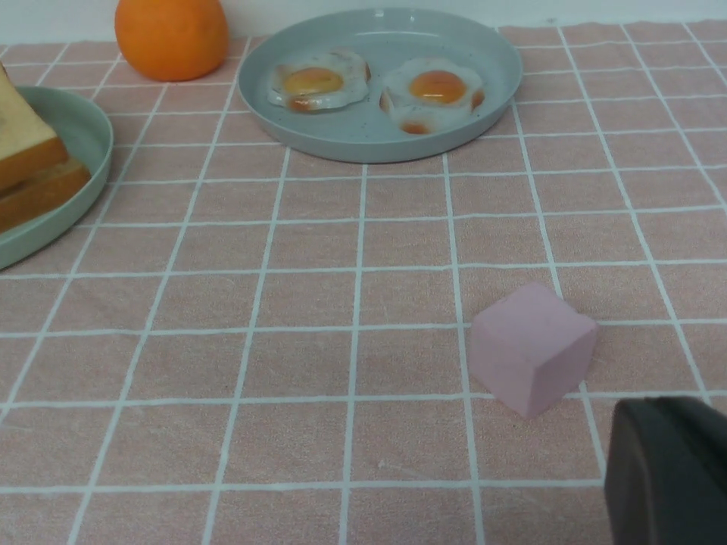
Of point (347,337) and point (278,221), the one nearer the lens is point (347,337).
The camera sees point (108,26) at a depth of 22.1 inches.
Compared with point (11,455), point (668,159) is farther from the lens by 4.7 inches.
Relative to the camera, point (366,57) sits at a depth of 19.9 inches.
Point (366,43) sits 20.6 inches from the camera.
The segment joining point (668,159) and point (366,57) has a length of 8.9 inches.
